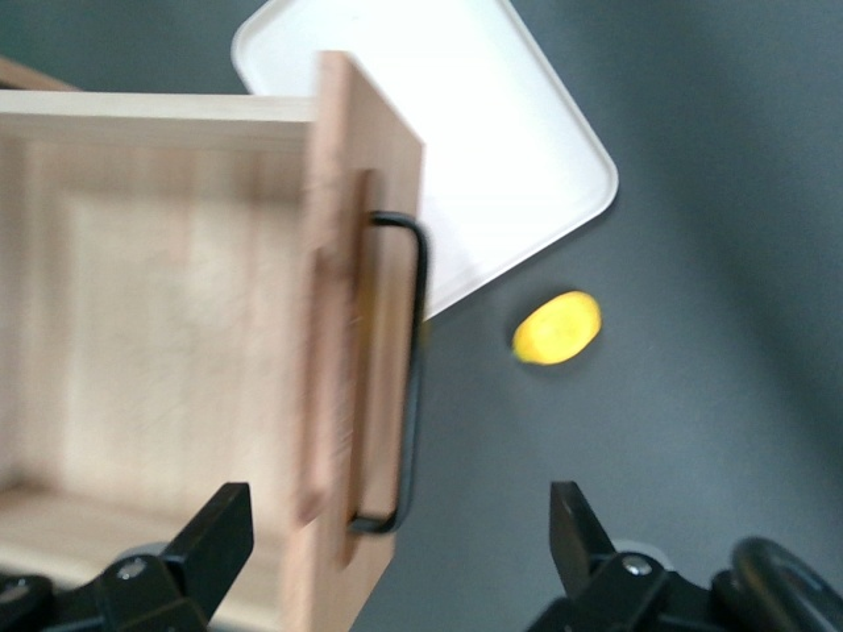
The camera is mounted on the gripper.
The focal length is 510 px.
3D dist the handle seen at <373, 526> to the yellow lemon seen at <563, 325> = 26 cm
the yellow lemon measured length = 8 cm
distance from camera to the handle seen at <373, 526> = 26 cm
the yellow lemon camera depth = 45 cm
the yellow lemon width, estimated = 5 cm
